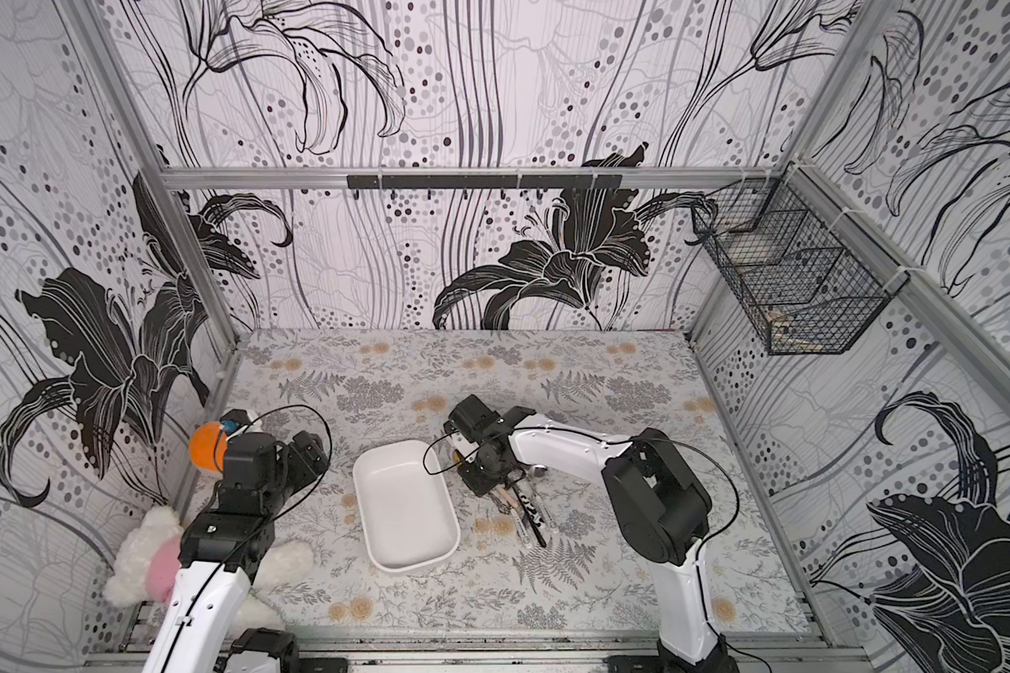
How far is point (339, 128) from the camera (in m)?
0.886
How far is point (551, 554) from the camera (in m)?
0.885
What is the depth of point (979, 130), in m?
0.619
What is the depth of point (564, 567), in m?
0.870
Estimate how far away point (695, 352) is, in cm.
126.4
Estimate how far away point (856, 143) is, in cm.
79.9
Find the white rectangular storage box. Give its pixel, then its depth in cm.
(407, 506), 94.0 cm
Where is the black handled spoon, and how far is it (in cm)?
(541, 538), 90.0 cm
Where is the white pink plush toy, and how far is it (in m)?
(151, 554), 0.785 m
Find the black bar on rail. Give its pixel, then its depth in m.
(355, 182), 0.923 m
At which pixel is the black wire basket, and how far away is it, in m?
(794, 261), 0.911 m
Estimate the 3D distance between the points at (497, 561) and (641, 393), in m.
0.523
